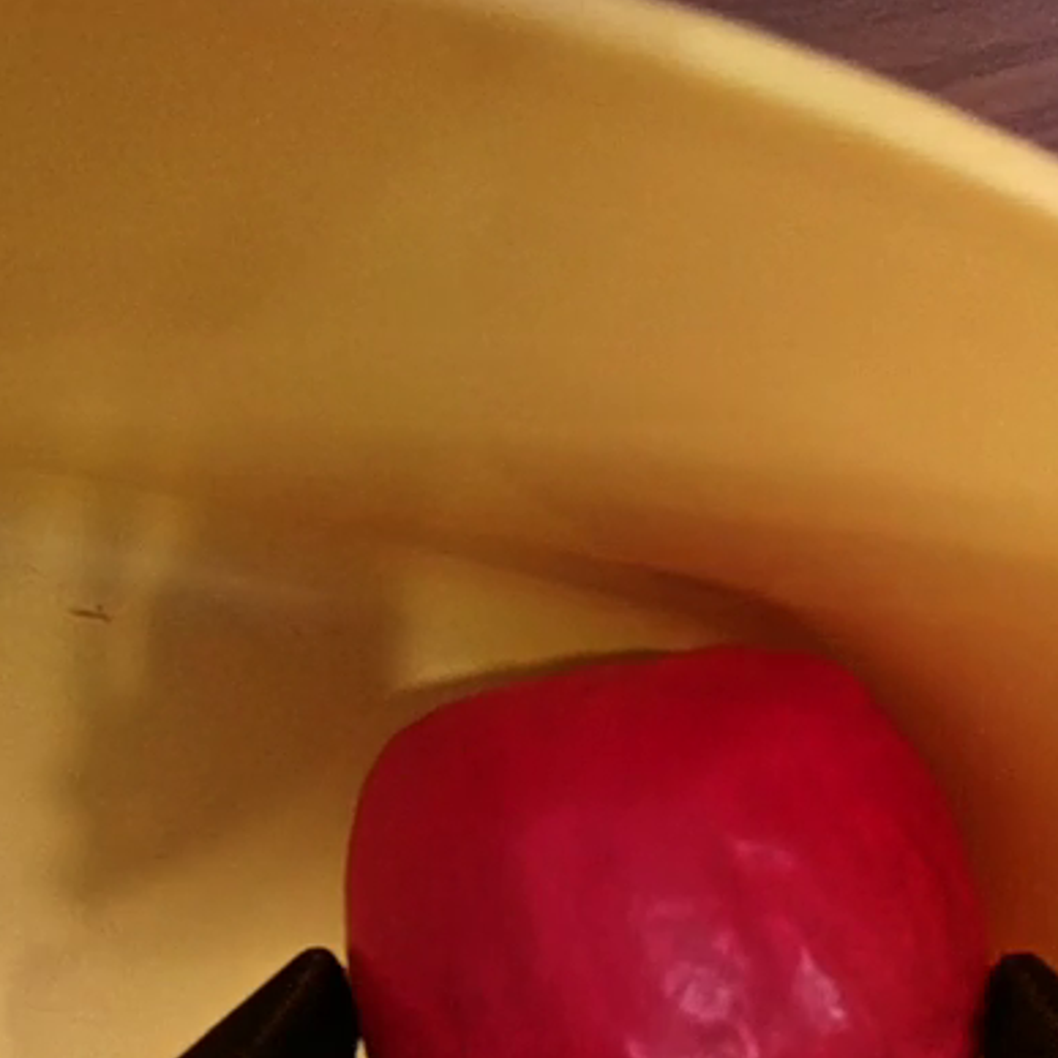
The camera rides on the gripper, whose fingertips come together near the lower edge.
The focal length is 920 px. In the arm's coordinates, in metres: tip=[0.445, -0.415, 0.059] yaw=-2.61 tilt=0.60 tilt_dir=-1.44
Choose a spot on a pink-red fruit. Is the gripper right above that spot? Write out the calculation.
Pink-red fruit: pixel (663, 917)
Where the gripper would land: (668, 1009)
Error right in the picture ≈ -0.007 m
Error up in the picture ≈ 0.018 m
Picture right, in the arm's axes = (cos(yaw), sin(yaw)) = (cos(-2.61), sin(-2.61)) = (-0.862, -0.507)
Picture up, in the arm's axes = (-sin(yaw), cos(yaw)) = (0.507, -0.862)
Move = error right * picture right + error up * picture up = -0.007 * (-0.862, -0.507) + 0.018 * (0.507, -0.862) = (0.015, -0.012) m
New position = tip + move = (0.445, -0.415) + (0.015, -0.012) = (0.460, -0.427) m
Distance to move = sqrt(0.015^2 + (-0.012)^2) = 0.019 m
Lined up (within 0.02 m)? 0.019 < 0.02, so yes
